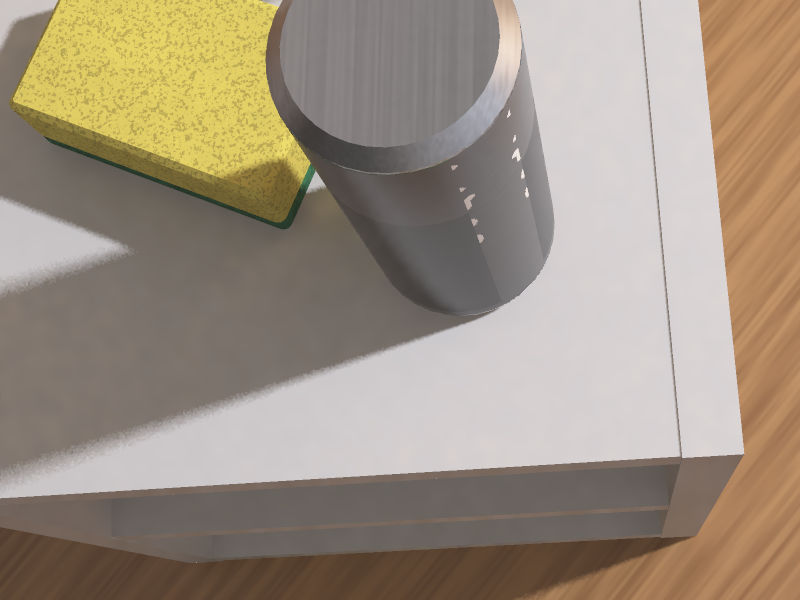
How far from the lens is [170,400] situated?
1.355 ft

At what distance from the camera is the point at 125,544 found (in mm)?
581

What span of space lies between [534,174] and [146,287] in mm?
142

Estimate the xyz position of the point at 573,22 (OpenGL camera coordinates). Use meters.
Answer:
(0.052, 0.083, -0.421)

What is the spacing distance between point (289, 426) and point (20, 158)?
12.4 cm

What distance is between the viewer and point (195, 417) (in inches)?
16.16

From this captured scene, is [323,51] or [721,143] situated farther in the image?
[721,143]

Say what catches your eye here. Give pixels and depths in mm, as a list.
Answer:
- sponge (169,99): 401 mm

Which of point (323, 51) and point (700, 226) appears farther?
point (700, 226)

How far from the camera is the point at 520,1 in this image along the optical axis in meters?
0.42

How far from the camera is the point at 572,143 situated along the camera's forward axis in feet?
1.35

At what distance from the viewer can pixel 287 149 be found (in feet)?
1.29

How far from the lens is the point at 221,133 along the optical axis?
39.6 cm

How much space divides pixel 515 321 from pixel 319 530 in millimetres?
304

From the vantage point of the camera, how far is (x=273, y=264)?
1.371ft

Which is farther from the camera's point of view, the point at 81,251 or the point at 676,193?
the point at 81,251

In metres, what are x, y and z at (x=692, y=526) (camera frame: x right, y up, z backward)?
(0.127, -0.099, -0.611)

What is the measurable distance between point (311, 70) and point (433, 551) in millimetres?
436
